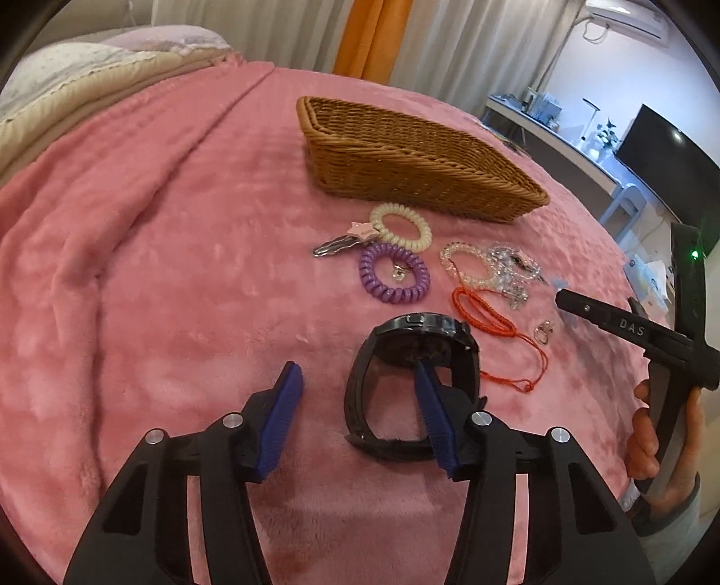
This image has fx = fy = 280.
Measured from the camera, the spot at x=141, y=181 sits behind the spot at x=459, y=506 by 5.9 centimetres.
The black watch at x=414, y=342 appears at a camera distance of 11.8 centimetres.
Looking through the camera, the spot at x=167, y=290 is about 12.8 centimetres away.
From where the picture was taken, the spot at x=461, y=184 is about 22.3 centimetres away.
